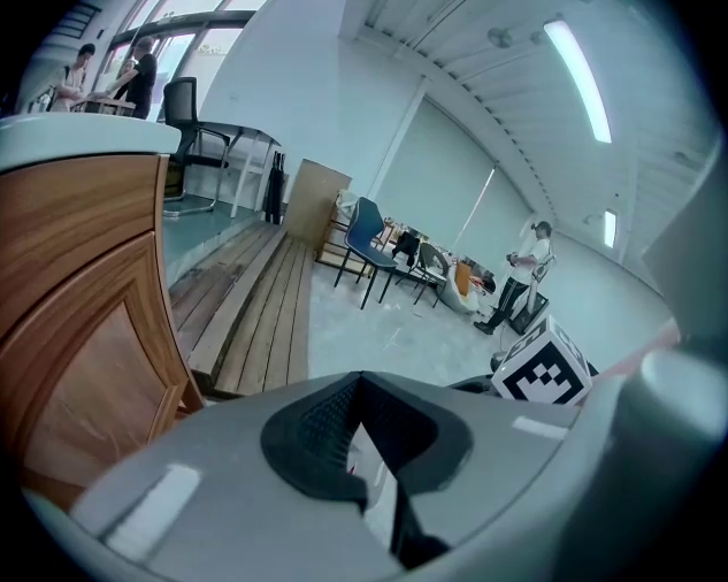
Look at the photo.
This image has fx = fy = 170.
* **greater camera distance (the surface at (399,178), the surface at (431,364)):** The surface at (399,178).
* **closest between the surface at (290,145) and the surface at (408,242):** The surface at (290,145).
* **depth reading for the surface at (489,336):** 2.3 meters.
